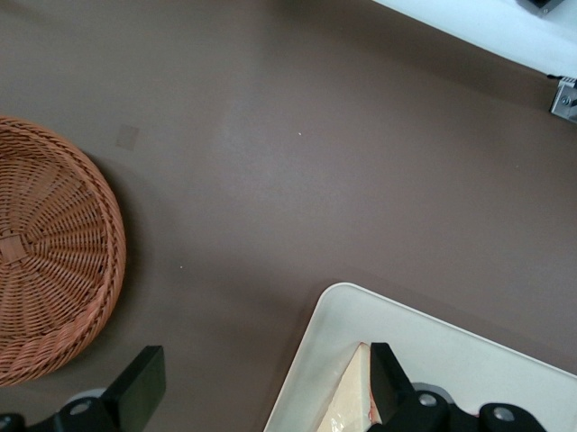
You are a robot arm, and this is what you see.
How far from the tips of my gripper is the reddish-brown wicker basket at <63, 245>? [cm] roughly 36.6 cm
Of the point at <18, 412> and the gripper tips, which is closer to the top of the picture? the gripper tips
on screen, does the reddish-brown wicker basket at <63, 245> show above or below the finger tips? above
